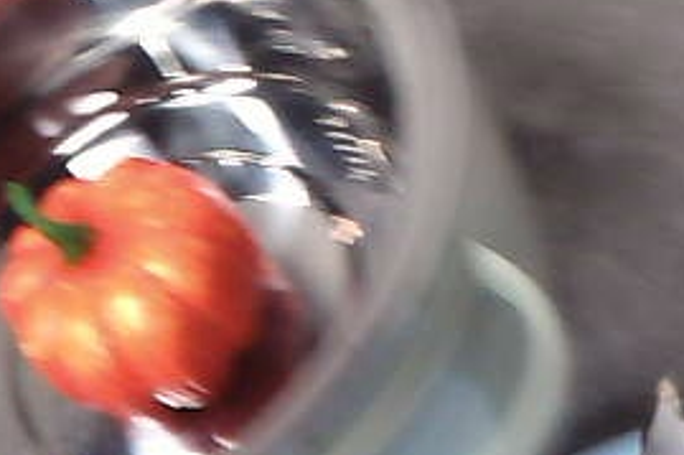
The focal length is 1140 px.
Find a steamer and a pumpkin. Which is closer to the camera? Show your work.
Steamer: pixel (456, 441), depth ≈ 28.2 cm
Pumpkin: pixel (130, 280), depth ≈ 33.3 cm
Compare the depths: 28.2 < 33.3
Closer to the camera: steamer
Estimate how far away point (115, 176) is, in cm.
35.6
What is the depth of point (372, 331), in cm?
25.9
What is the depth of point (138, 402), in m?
0.34
